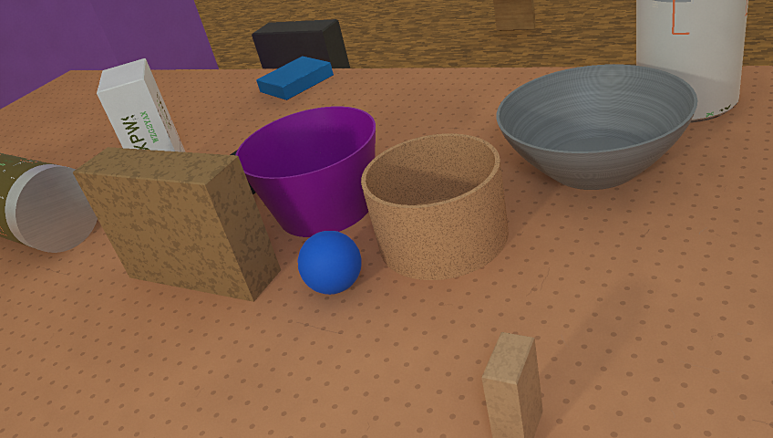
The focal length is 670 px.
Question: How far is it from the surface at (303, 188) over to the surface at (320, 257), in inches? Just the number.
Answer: 2.5

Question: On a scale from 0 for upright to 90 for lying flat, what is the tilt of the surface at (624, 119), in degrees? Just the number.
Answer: 40

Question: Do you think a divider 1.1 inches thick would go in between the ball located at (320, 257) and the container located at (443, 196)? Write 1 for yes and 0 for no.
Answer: 0

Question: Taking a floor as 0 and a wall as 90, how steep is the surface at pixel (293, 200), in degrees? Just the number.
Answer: 76

